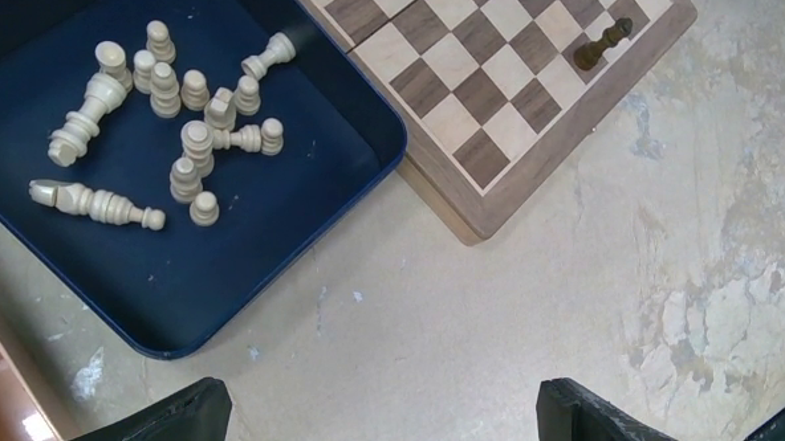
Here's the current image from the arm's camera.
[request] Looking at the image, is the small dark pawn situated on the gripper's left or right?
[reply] right
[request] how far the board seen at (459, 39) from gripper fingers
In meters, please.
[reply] 0.301
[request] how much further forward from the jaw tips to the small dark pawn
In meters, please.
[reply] 0.315
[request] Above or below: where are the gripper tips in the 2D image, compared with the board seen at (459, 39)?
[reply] below
